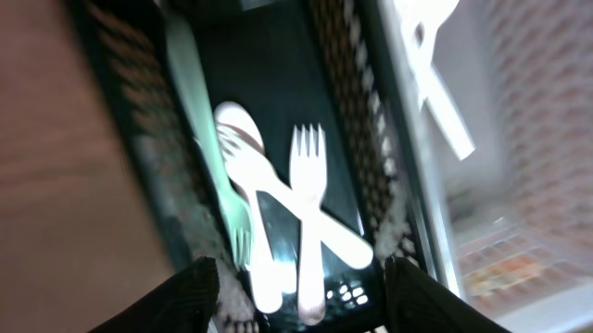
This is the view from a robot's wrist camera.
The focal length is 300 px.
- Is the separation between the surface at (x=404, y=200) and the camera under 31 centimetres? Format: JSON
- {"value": true}
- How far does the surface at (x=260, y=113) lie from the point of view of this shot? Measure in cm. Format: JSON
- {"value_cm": 21.3}
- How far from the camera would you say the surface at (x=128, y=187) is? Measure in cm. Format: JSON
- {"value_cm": 21.2}
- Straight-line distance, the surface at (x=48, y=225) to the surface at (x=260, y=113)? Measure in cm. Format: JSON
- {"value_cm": 16.7}
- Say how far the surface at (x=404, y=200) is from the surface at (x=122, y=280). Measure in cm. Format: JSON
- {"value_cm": 20.9}
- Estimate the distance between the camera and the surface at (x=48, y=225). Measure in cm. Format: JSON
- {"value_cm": 20.7}
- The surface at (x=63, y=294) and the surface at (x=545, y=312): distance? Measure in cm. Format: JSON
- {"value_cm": 32.9}
